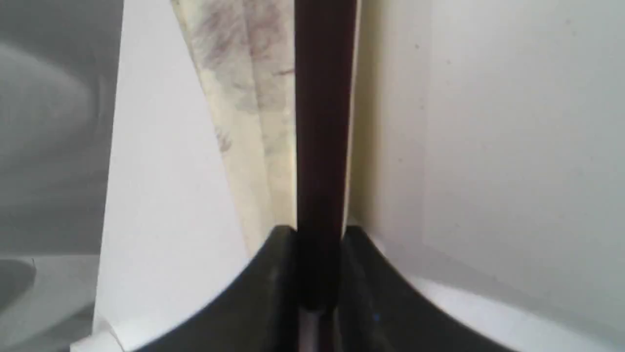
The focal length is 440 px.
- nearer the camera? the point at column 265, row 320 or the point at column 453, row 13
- the point at column 265, row 320
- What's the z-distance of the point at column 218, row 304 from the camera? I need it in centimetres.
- 7.6cm
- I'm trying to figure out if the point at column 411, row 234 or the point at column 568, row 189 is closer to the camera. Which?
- the point at column 568, row 189
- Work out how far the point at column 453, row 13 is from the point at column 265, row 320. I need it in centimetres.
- 6.8cm
